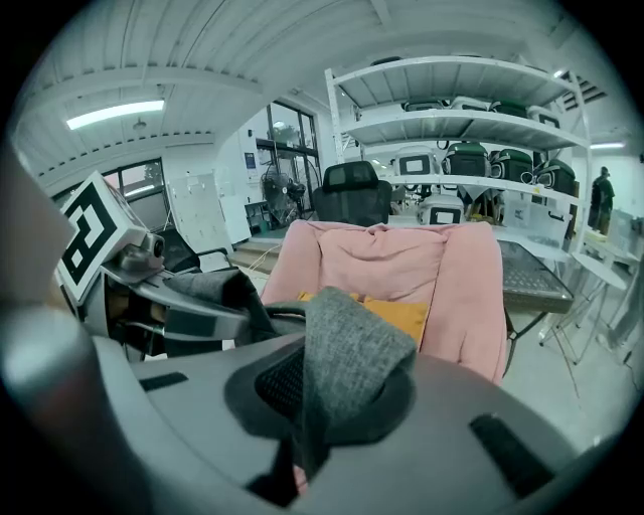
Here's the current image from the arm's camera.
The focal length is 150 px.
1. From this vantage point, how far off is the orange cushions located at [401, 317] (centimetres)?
Around 31.4 cm.
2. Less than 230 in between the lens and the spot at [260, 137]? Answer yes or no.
Yes.
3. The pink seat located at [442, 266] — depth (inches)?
Roughly 13.3 in from the viewpoint.
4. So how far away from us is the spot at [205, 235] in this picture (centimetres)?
About 259.3 cm.
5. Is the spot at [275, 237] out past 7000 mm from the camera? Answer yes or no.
No.
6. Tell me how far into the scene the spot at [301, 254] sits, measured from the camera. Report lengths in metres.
That's 0.509 m.
